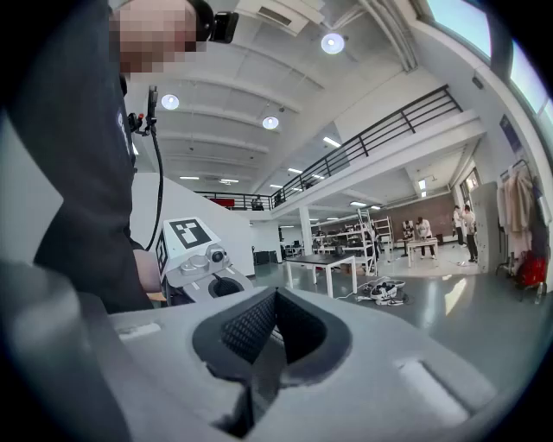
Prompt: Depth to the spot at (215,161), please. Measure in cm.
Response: Roughly 608.4 cm

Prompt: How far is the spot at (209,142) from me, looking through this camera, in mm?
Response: Roughly 5049 mm

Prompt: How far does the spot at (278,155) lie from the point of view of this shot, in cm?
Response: Roughly 568.3 cm

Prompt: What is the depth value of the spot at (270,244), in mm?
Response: Roughly 7225 mm

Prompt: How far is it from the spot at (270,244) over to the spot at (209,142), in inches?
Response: Roughly 237.0 in

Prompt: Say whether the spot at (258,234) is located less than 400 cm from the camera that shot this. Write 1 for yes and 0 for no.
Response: 0

